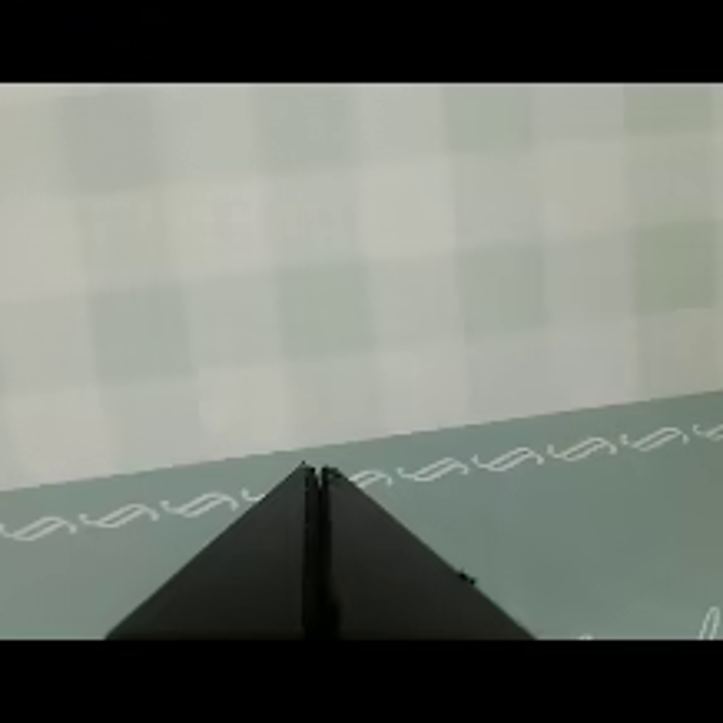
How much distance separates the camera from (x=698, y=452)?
0.369 meters

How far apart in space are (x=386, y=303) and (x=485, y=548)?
121 mm

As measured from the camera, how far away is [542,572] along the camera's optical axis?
367mm

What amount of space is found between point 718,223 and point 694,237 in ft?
0.038

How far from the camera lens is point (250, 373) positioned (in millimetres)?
337

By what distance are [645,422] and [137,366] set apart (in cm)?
22.6

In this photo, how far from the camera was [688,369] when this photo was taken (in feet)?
1.192

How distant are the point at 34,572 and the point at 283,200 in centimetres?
19.0

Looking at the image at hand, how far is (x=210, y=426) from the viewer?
0.337 m

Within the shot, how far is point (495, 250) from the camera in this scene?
0.343m

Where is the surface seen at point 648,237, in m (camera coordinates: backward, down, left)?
(-0.352, -0.054, -0.125)

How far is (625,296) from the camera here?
354mm

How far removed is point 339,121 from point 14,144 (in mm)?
128

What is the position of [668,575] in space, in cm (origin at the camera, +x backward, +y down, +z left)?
(-37.5, 10.0, -14.3)

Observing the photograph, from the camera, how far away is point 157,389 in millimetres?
332

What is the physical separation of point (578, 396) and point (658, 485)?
5.8 cm

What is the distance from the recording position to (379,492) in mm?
352

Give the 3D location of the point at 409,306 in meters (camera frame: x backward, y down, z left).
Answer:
(-0.342, -0.023, -0.020)
